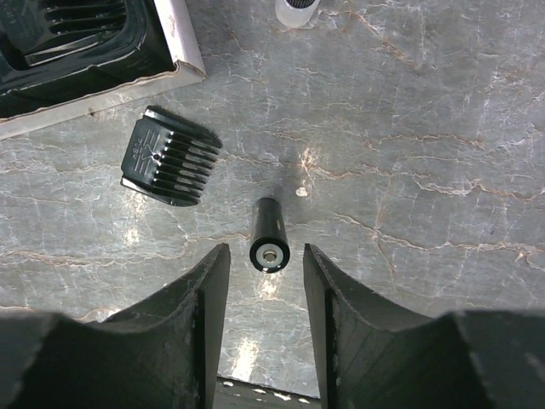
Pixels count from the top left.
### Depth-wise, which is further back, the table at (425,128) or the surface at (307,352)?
surface at (307,352)

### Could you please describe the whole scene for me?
The view looks down on a grey, marble-patterned surface with light brown veins, with two dark gripper fingers at the bottom. A black cylinder stands between and just beyond the fingertips, and a black toothed comb attachment lies to its upper left. A box with a black insert is in the top left corner, and part of a white object shows at the top edge.

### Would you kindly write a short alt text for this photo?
A robot gripper's dark fingers reach toward a black cylinder on a grey marbled surface, with a black comb attachment nearby.

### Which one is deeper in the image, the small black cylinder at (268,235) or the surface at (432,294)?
surface at (432,294)

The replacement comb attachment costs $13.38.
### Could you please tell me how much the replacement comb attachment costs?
$13.38

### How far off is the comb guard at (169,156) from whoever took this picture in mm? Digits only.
187

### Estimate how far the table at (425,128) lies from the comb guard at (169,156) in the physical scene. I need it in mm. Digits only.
152

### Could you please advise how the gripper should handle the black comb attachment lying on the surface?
Grip it gently by its solid body rather than by the thin teeth, which could bend or snap.

